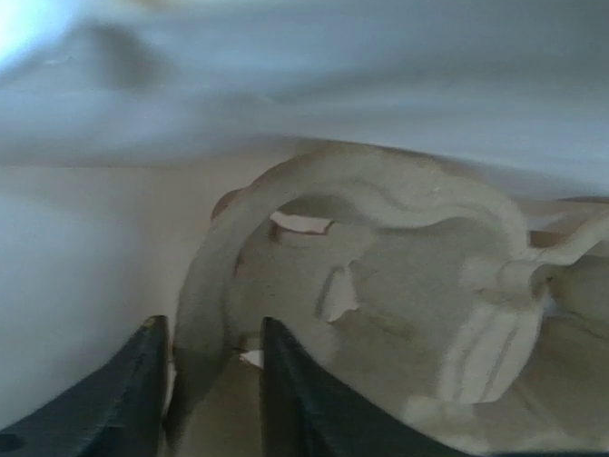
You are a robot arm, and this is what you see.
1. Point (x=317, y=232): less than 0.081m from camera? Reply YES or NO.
NO.
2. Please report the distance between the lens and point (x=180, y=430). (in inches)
4.8in.
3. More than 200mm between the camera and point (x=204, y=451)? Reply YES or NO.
NO.
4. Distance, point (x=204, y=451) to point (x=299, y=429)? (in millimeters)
48mm.
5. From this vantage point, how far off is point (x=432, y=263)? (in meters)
0.154m.
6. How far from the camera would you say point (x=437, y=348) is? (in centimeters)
15.6cm.
